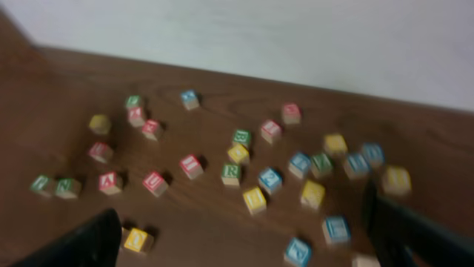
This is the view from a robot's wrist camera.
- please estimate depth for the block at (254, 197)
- 405mm
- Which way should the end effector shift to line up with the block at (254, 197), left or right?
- right
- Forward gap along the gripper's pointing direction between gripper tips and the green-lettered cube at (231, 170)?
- 297mm
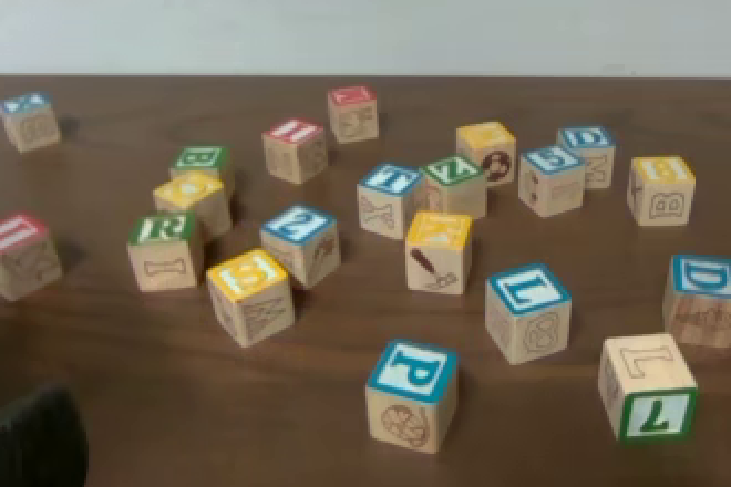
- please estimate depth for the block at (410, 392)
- 280mm
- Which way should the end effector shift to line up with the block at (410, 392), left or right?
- left
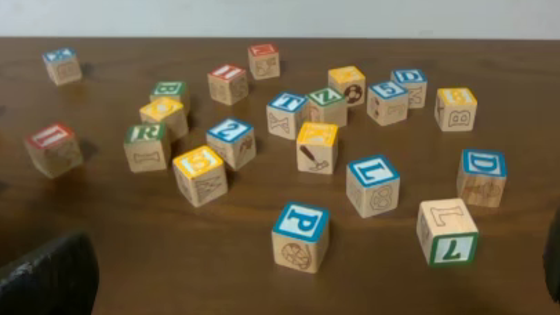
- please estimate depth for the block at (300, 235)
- 280mm
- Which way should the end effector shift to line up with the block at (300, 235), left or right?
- left
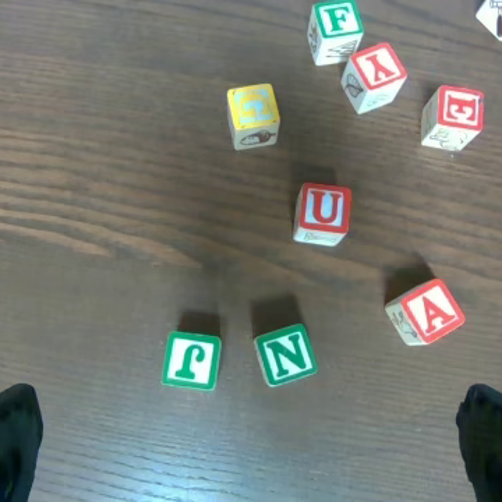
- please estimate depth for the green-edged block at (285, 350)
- 258mm
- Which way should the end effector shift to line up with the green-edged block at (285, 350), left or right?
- right
